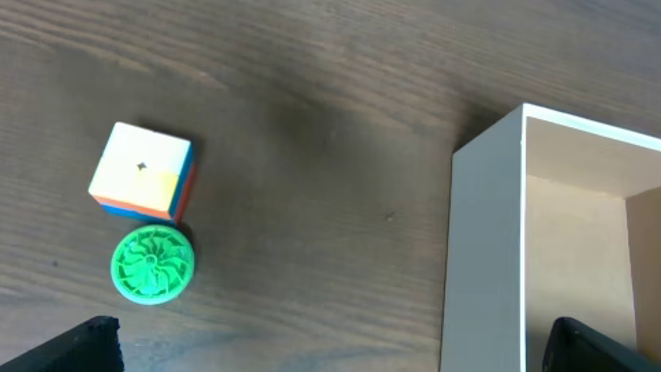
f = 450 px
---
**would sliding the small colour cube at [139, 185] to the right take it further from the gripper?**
Nope

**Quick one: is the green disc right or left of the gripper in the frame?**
Left

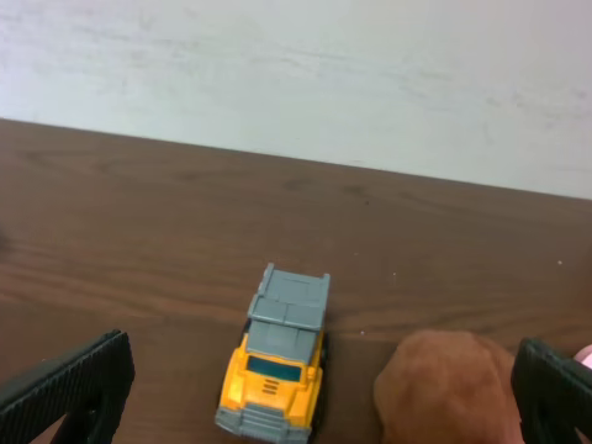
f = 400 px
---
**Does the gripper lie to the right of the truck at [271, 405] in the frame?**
Yep

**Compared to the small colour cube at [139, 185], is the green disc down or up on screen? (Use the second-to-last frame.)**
Down

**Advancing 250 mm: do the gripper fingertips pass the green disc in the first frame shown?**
Yep

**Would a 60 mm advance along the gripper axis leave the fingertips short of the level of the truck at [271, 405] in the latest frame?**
Yep

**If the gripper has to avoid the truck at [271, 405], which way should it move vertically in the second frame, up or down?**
Up

